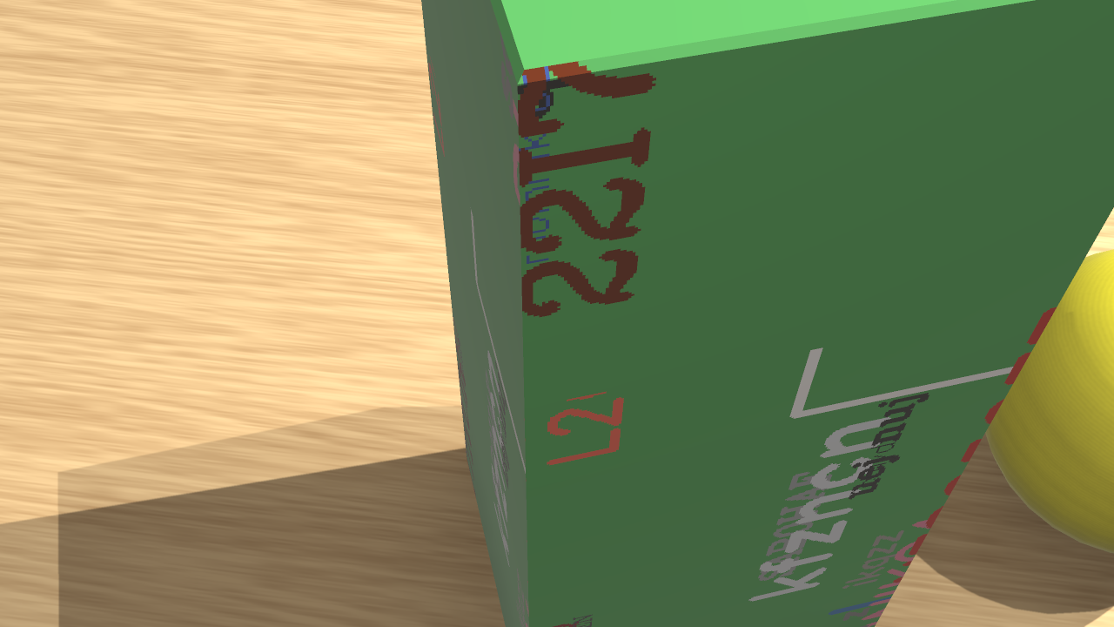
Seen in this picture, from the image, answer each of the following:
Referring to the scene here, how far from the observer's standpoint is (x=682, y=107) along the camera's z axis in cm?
11.3

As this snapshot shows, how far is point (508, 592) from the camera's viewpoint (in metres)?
0.237

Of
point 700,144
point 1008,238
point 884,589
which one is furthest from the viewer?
point 884,589

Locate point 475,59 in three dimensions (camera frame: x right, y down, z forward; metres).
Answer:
(-0.009, -0.027, 0.131)

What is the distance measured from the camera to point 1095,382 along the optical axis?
240mm

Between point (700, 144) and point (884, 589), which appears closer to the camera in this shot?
point (700, 144)

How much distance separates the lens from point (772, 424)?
0.168 metres

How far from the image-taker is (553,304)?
13.3 cm

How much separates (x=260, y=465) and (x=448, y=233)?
0.344 feet

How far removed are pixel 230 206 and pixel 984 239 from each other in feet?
0.793

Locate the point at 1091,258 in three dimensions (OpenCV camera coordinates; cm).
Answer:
(11.4, -1.2, 26.3)

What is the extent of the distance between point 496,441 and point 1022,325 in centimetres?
8.2

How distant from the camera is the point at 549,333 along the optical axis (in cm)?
13.7

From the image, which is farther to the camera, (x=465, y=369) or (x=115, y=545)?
(x=115, y=545)

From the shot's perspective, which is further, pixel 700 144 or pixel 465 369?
pixel 465 369

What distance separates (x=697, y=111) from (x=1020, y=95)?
0.115ft

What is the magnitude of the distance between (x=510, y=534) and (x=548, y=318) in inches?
3.16

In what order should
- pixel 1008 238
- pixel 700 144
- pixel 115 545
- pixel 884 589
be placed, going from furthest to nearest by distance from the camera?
1. pixel 115 545
2. pixel 884 589
3. pixel 1008 238
4. pixel 700 144

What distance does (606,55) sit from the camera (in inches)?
4.21

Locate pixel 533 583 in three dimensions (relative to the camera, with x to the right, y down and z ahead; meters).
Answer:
(-0.004, 0.042, 0.191)

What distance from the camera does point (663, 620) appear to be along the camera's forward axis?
21.7cm

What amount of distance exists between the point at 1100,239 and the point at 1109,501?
11.5 centimetres

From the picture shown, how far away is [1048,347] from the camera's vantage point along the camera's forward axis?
9.83 inches
